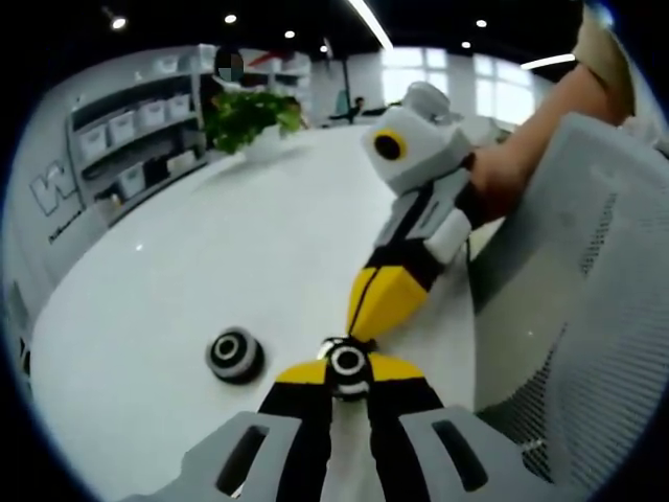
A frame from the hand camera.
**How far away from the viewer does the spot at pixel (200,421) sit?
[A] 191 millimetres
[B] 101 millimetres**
[B] 101 millimetres

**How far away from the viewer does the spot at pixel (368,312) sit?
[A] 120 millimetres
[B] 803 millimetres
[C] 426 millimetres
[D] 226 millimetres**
[A] 120 millimetres

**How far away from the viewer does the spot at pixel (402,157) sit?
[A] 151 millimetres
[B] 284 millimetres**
[A] 151 millimetres

